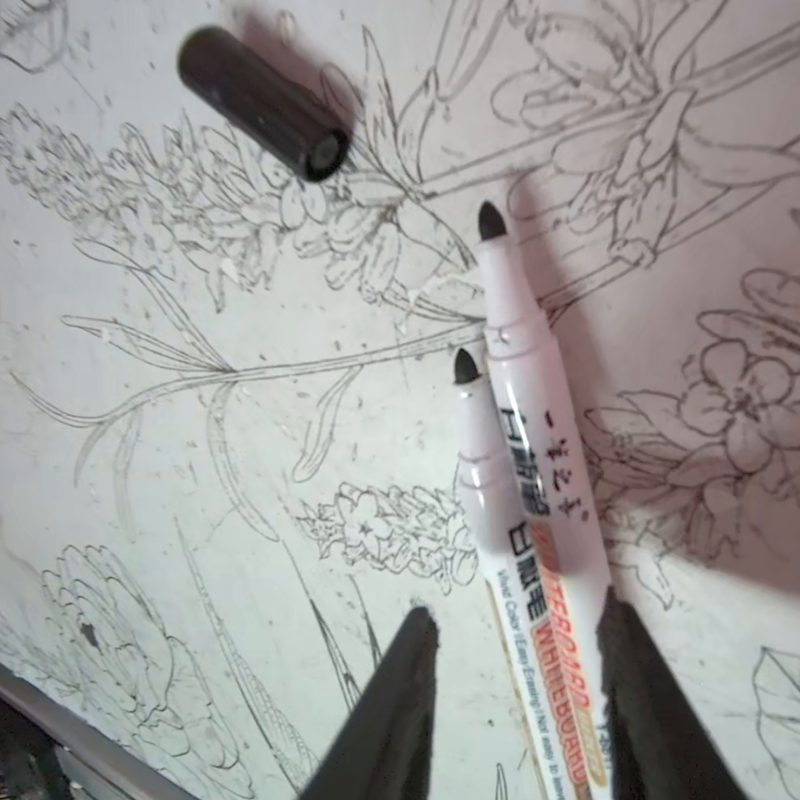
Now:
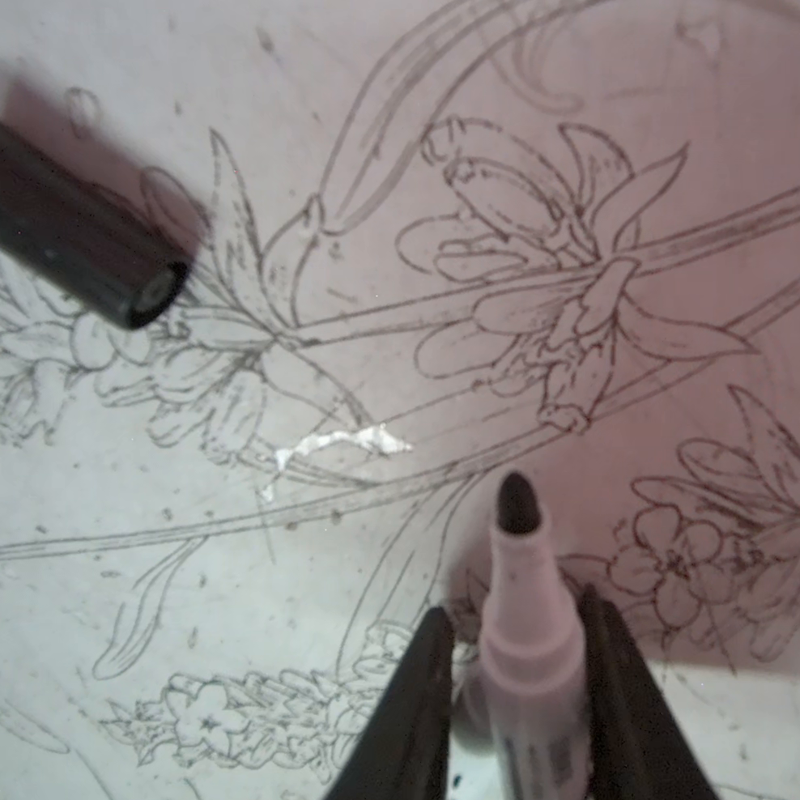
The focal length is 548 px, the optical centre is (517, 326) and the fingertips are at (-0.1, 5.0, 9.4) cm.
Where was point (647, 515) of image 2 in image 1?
[714, 350]
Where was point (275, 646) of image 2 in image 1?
[409, 464]
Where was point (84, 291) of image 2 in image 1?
[281, 151]
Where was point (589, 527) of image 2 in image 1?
[659, 363]
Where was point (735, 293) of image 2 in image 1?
[794, 111]
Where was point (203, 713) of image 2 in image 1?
[361, 519]
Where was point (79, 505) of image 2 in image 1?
[284, 338]
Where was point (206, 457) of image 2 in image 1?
[361, 297]
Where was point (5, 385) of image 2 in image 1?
[242, 244]
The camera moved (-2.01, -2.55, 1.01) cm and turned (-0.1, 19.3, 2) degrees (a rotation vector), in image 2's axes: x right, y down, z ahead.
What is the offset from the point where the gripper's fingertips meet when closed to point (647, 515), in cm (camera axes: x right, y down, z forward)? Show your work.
Match in image 1: (714, 350)
Lens distortion: small
Corrected for the turn = (714, 350) rotated by (0.1, -19.3, -2) degrees = (522, 344)
Disparity in y = 344 − 515 = -171 px
Pixels from centre = 344 − 326 = 18 px
Depth = (focal length × move down − pixels from centre × move ahead) ÷ disparity = (548 × (-2.55) − 18 × 1.01) ÷ (-171) = (-1397.4 − 18.18) ÷ (-171) = -1415.58 ÷ (-171) = 8.3 cm
Right of the camera ≈ 2.0 cm
Down from the camera ≈ 2.7 cm
Offset = (right, down, depth) − fingertips = (2.0, 2.7, 8.3) − (-0.1, 5.0, 9.4) = (2.1, -2.3, -1.1) cm
Would closing now pinch that exact spot? no
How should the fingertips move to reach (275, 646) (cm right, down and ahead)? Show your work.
Match in image 1: (409, 464)
Lens distortion: small
Corrected for the turn = (409, 464) rotated by (0.1, -19.3, -2) degrees = (201, 489)
Disparity in y = 489 − 646 = -157 px
Pixels from centre = 489 − 326 = 163 px
Depth = (focal length × move down − pixels from centre × move ahead) ÷ disparity = (548 × (-2.55) − 163 × 1.01) ÷ (-157) = (-1397.4 − 164.63) ÷ (-157) = -1562.03 ÷ (-157) = 9.9 cm
Right of the camera ≈ -4.4 cm
Down from the camera ≈ 5.4 cm
Offset = (right, down, depth) − fingertips = (-4.4, 5.4, 9.9) − (-0.1, 5.0, 9.4) = (-4.3, 0.4, 0.5) cm
Would closing now pinch that exact spot? maybe
